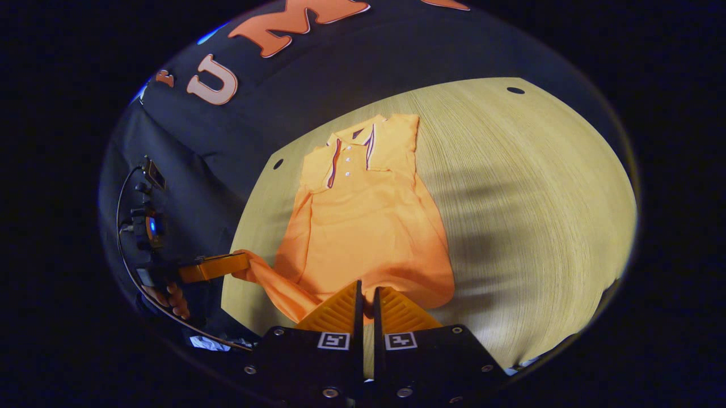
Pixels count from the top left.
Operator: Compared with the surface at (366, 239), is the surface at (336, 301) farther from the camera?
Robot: nope
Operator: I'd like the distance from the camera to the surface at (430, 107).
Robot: 33.0 centimeters
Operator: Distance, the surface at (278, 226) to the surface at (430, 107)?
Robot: 45.9 centimeters
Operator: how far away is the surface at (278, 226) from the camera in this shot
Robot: 37.4 centimeters
